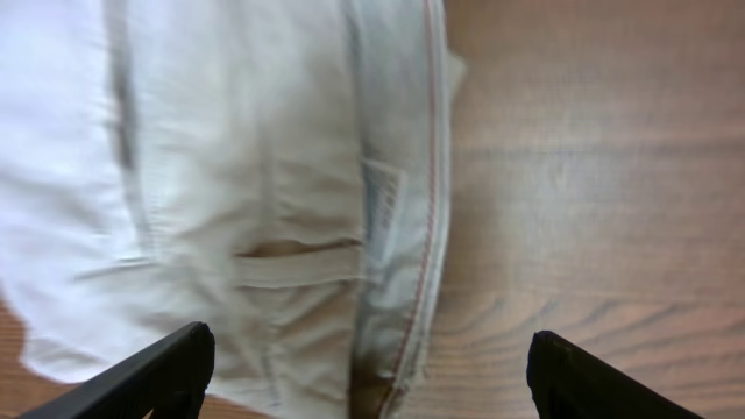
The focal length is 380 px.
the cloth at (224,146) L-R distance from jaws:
0.06 meters left.
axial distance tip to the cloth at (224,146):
0.08 meters.
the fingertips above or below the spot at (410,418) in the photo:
Above.
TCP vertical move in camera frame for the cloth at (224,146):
Up.
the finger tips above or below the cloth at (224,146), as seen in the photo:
Below.
